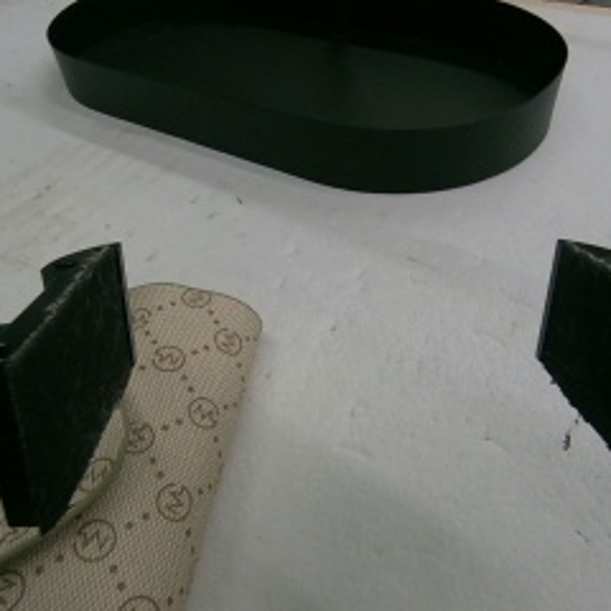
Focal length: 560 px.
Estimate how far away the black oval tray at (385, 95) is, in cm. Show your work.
Physical size ≈ 24.0 cm
Edges: (77, 96), (553, 96)
Size in the image = 553 − 77 = 476 px
Depth = focal length × physical size / size in the image = 560 × 24.0 / 476 = 28.2 cm
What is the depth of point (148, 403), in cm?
13.6
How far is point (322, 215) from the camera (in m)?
0.226
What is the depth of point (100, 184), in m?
0.254
